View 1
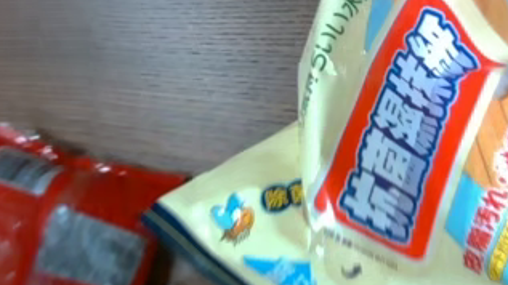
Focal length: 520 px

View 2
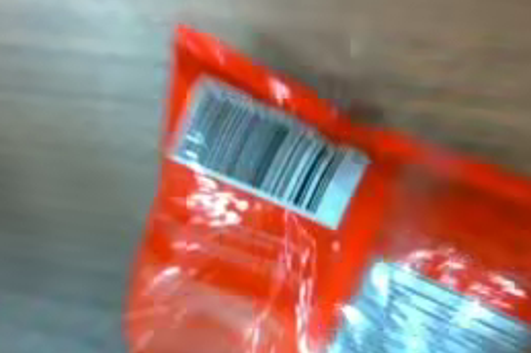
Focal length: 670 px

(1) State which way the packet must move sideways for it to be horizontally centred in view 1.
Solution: Right.
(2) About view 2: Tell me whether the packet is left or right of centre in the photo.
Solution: Right.
